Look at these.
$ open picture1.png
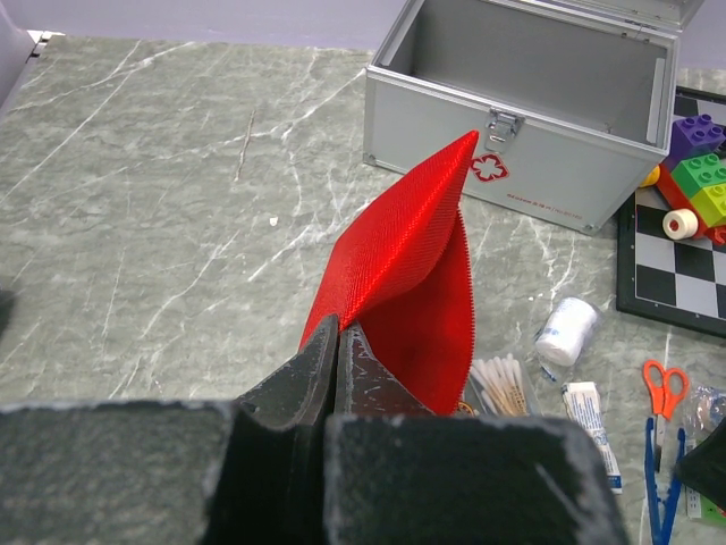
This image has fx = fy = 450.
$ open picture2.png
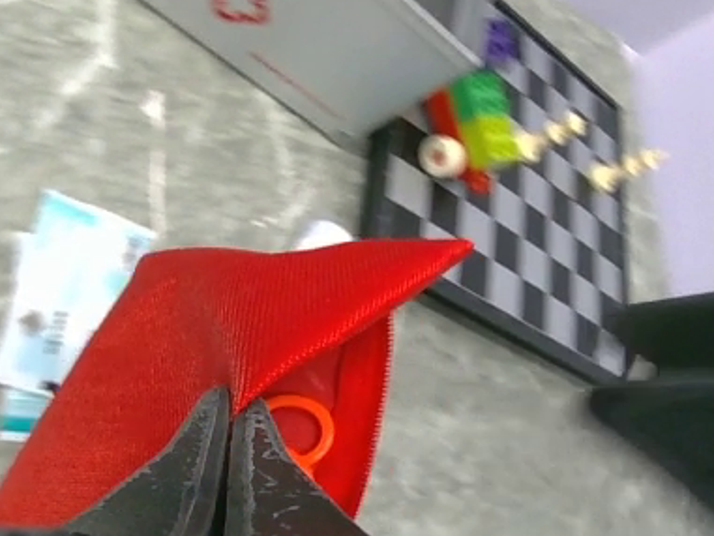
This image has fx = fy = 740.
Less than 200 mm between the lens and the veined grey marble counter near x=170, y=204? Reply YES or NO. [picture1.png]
NO
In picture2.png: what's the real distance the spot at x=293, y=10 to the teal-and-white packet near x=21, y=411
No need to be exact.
265 mm
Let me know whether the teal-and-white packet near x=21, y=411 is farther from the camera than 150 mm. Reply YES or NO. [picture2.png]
YES
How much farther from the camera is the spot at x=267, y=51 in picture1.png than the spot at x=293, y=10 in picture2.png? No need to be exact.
135 mm
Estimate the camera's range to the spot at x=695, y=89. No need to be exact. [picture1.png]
519 mm
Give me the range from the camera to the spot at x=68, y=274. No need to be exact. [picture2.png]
349 mm
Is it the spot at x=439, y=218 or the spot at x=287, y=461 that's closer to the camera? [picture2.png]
the spot at x=287, y=461
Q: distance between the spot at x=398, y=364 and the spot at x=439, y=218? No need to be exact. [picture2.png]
113 mm
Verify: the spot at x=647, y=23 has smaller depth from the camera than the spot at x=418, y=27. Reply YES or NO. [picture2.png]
NO
